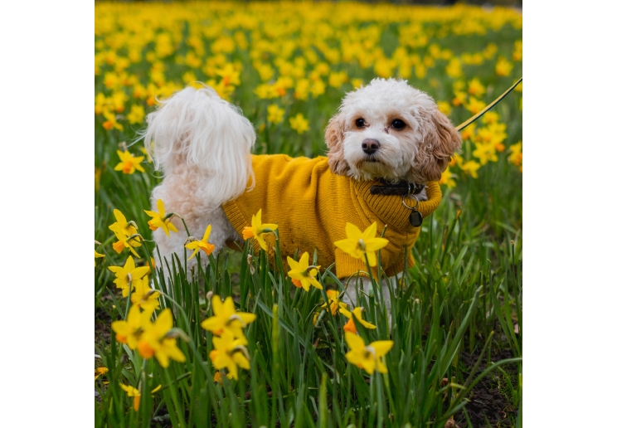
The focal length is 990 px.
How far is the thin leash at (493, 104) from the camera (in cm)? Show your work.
Edges: (456, 130), (522, 80)
Real size ≈ 12.4 cm
Apparent size = √((522 - 456)² + (130 - 80)²) = 83 px
Distance from the camera = focal length · real size / apparent size = 990 · 12.4 / 83 = 147.9 cm
